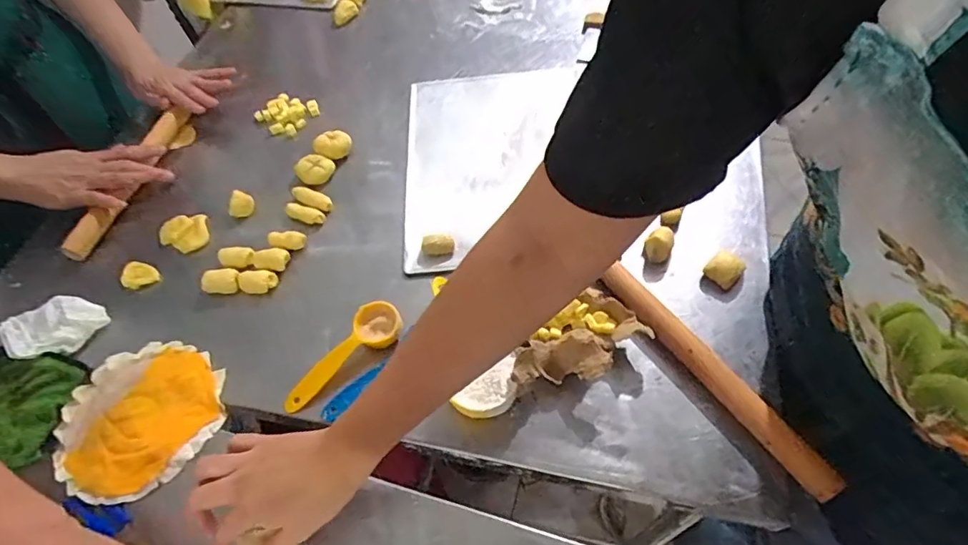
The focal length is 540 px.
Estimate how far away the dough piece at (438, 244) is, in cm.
62.6
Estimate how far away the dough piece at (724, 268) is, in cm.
58.1
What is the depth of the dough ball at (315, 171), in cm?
70.1
